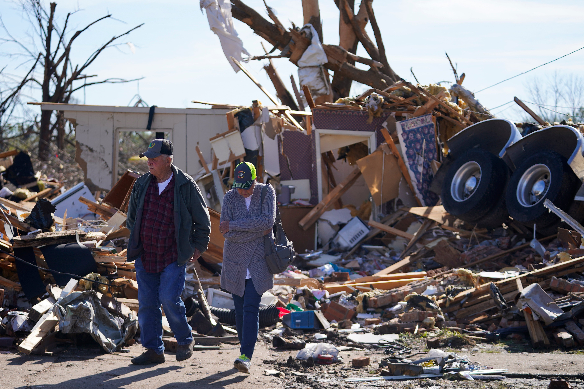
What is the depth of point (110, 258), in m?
12.48
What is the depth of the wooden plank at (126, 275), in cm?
1278.9
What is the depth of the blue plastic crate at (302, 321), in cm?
1316.4
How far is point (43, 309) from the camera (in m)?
10.35
